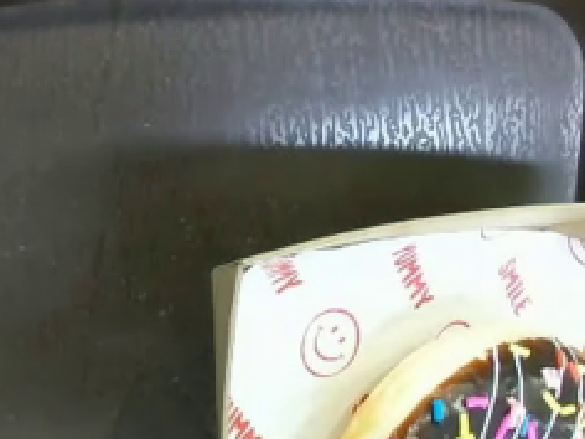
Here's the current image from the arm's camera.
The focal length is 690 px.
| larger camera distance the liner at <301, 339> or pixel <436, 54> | Pixel <436, 54>. |
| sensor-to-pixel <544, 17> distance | 20.3 cm. |
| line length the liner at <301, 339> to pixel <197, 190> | 6.8 cm. |
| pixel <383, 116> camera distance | 20.2 cm. |
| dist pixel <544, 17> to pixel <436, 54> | 4.0 cm. |
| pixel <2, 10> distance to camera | 17.2 cm. |
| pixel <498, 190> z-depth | 21.6 cm. |
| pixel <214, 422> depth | 21.6 cm. |
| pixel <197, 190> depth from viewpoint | 19.6 cm. |
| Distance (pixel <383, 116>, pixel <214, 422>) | 11.1 cm. |
